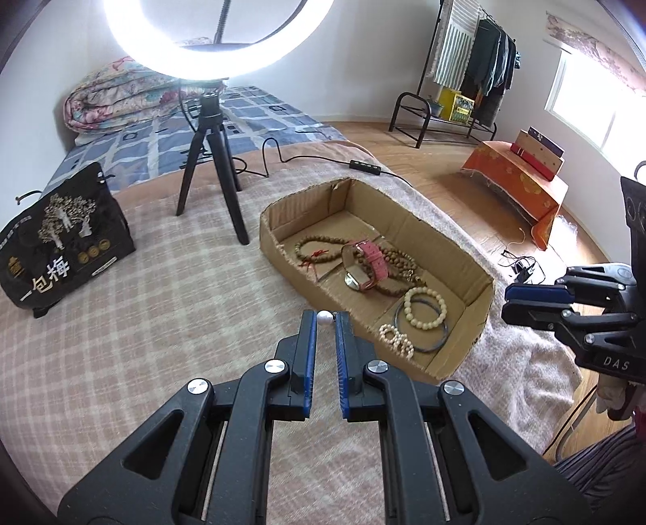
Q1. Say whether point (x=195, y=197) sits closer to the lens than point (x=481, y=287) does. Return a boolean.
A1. False

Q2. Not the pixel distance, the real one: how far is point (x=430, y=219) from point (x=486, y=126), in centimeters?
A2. About 236.5 centimeters.

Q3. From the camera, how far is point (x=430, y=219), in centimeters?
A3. About 42.4 centimeters.

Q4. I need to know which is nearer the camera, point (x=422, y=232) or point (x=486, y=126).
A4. Point (x=422, y=232).

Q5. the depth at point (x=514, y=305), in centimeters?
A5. About 12.6 centimeters.

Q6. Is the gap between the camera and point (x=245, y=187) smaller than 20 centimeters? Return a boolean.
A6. False

